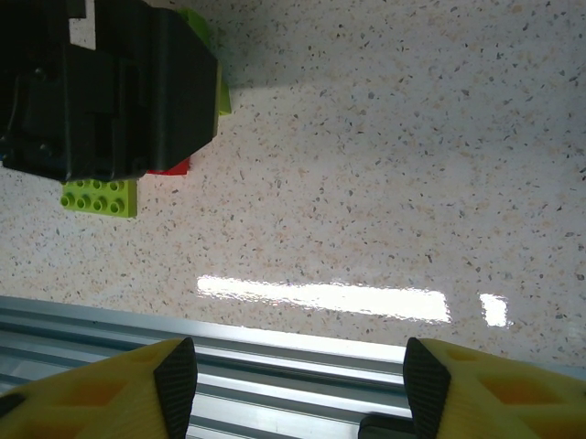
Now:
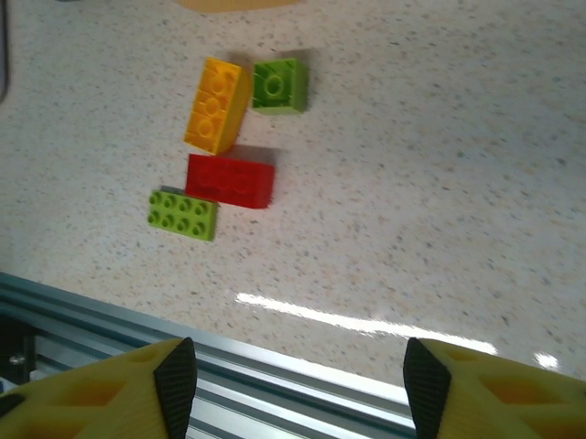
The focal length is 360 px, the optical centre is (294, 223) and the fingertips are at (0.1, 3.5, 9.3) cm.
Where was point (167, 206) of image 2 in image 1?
[80, 185]
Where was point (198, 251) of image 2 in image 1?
[122, 230]
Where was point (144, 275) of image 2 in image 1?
[68, 264]
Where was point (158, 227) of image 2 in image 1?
[76, 209]
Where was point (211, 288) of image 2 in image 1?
[141, 267]
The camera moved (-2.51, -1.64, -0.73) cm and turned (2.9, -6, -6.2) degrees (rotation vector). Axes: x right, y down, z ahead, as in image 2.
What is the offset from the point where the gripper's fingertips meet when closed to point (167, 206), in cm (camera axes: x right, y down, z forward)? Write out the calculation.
Same point in image 1: (80, 185)
Lens distortion: small
Corrected for the turn = (80, 185) rotated by (-2.9, 6, 6.2) degrees = (133, 185)
Disparity in x = 133 - 167 = -34 px
Pixels from centre = 133 - 294 = -161 px
Depth = (focal length · move right - pixels from centre · move ahead) / disparity = (360 · (-2.51) - (-161) · (-0.73)) / (-34) = (-903.6 - 117.53) / (-34) = -1021.13 / (-34) = 30.0 cm
Right of the camera = (x - centre x) · depth / focal length = (167 - 294) · 30.0 / 360 = -10.6 cm
Down from the camera = (y - centre y) · depth / focal length = (206 - 223) · 30.0 / 360 = -1.4 cm
Offset = (right, down, depth) - fingertips = (-10.6, -1.4, 30.0) - (0.1, 3.5, 9.3) = (-10.7, -4.9, 20.7) cm
Between the fingers? no
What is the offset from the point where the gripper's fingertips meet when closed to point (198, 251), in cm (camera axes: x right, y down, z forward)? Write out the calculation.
Same point in image 1: (122, 230)
Lens distortion: small
Corrected for the turn = (122, 230) rotated by (-2.9, 6, 6.2) degrees = (165, 232)
Disparity in x = 165 - 198 = -33 px
Pixels from centre = 165 - 294 = -129 px
Depth = (focal length · move right - pixels from centre · move ahead) / disparity = (360 · (-2.51) - (-129) · (-0.73)) / (-33) = (-903.6 - 94.17) / (-33) = -997.77 / (-33) = 30.2 cm
Right of the camera = (x - centre x) · depth / focal length = (198 - 294) · 30.2 / 360 = -8.1 cm
Down from the camera = (y - centre y) · depth / focal length = (251 - 223) · 30.2 / 360 = 2.3 cm
Offset = (right, down, depth) - fingertips = (-8.1, 2.3, 30.2) - (0.1, 3.5, 9.3) = (-8.2, -1.2, 20.9) cm
Between the fingers? no
